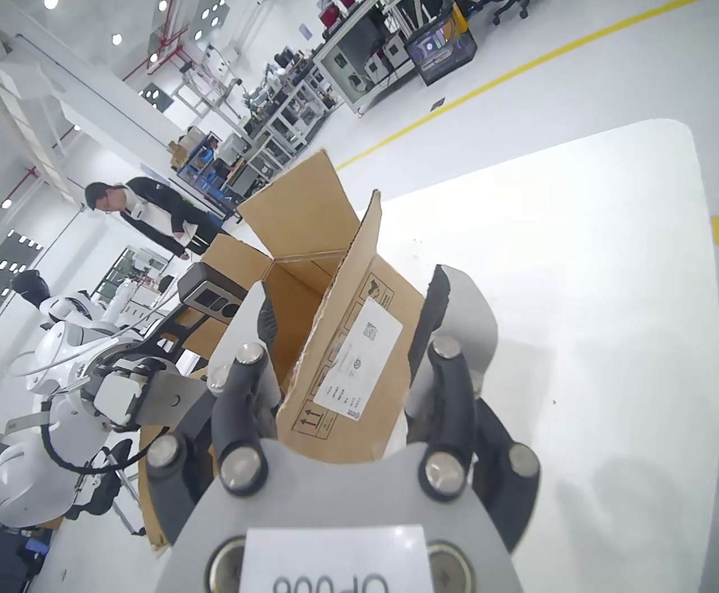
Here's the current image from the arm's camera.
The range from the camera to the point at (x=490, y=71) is 1.92m.
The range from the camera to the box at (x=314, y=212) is 0.35m.
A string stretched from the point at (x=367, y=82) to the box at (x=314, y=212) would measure 3.89m.
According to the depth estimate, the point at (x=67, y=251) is 5.57m from the camera.
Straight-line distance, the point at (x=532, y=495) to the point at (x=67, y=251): 8.32m.
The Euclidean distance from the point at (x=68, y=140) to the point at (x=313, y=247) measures 8.47m.
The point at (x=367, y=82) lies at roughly 3.30m from the camera.
